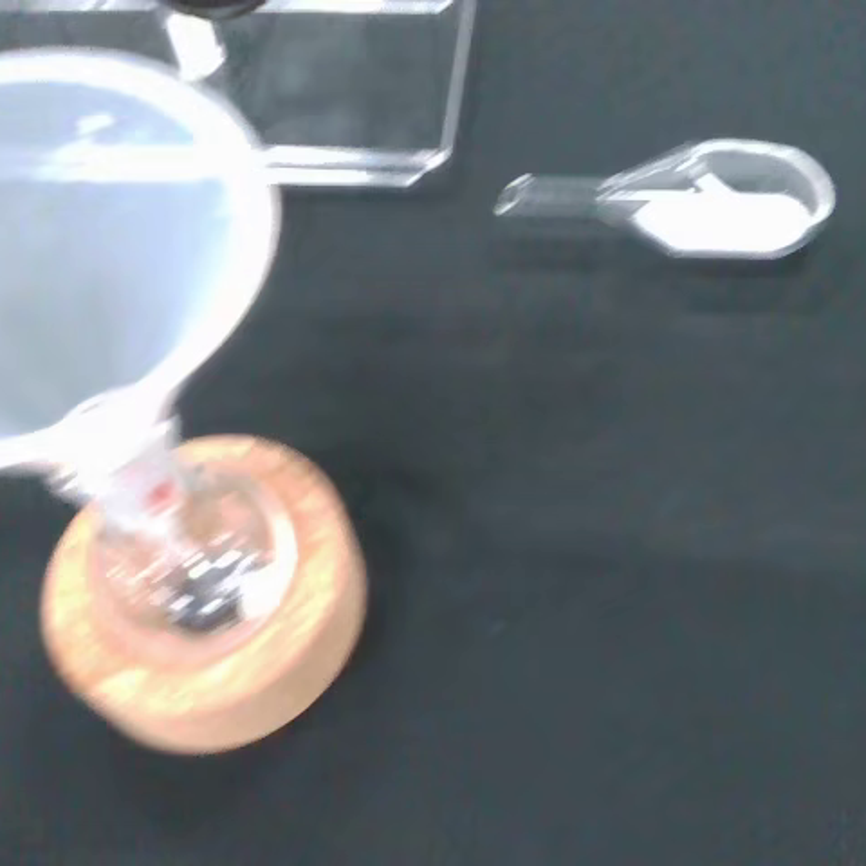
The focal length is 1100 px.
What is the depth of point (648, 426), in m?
0.34
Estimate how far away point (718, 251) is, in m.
0.36
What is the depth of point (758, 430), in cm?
33.3
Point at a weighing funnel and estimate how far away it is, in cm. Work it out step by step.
Pixel: (717, 202)
Edge pixels: (498, 199), (834, 199)
Size in pixels = 834 - 498 = 336 px
Physical size ≈ 11.2 cm
Distance = focal length * physical size / size in pixels = 1100 * 11.2 / 336 = 36.7 cm
